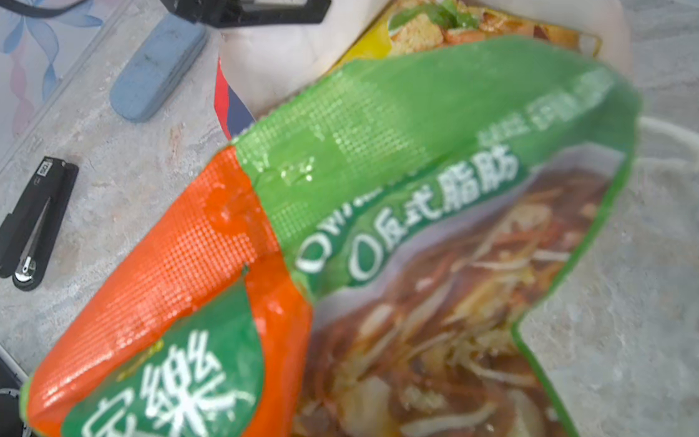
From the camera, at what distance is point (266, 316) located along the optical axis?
0.210 feet

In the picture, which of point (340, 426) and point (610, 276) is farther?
point (610, 276)

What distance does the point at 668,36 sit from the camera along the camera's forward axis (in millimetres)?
524

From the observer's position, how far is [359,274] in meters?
0.074

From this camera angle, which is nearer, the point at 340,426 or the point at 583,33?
the point at 340,426

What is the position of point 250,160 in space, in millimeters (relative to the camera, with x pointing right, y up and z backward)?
(-18, 10, -73)

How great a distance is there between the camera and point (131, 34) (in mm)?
541

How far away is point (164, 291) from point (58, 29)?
667mm

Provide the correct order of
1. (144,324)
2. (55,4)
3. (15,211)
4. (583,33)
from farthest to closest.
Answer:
(55,4) → (15,211) → (583,33) → (144,324)

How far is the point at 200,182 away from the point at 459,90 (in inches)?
1.87

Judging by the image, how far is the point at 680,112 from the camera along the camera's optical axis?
0.499m

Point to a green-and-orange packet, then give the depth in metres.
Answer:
(387,221), 0.072 metres

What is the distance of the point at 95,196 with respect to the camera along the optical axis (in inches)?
18.44

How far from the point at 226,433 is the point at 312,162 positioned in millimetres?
42

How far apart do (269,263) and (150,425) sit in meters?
0.029

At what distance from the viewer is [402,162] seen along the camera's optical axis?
7.3 cm

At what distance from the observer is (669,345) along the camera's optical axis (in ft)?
1.421

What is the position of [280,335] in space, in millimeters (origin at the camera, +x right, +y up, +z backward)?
(-11, -17, -64)
